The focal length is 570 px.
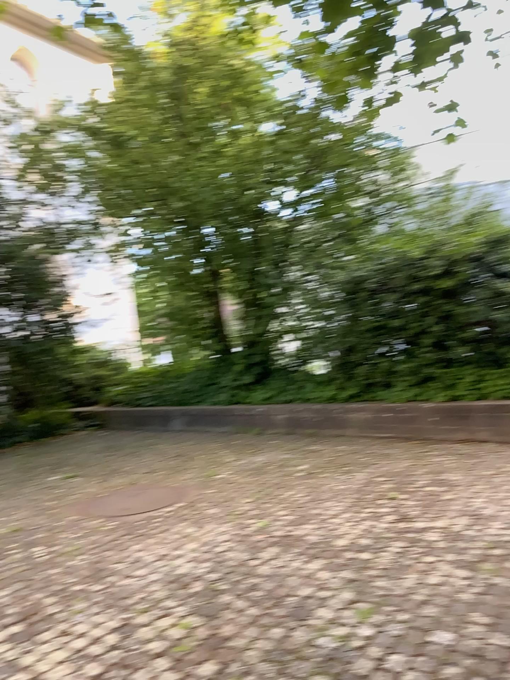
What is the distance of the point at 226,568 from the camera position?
3035 mm

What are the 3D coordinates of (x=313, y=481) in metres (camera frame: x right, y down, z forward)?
(0.48, 1.18, 4.52)

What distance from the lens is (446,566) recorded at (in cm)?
284

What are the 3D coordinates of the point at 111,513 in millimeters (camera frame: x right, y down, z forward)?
(-1043, 1320, 4156)

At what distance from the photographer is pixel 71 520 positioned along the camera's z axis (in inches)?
160

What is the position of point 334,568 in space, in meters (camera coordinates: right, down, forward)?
(0.42, 1.21, 2.91)

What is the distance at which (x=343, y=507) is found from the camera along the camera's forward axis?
3826 millimetres

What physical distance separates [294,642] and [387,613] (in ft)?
1.45

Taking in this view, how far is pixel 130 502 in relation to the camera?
439cm

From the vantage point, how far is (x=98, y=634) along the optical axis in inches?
97.6

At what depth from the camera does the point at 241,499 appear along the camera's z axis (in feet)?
13.8

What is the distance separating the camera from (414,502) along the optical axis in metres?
3.80

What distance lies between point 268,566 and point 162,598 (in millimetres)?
584

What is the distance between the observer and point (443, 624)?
2322 mm
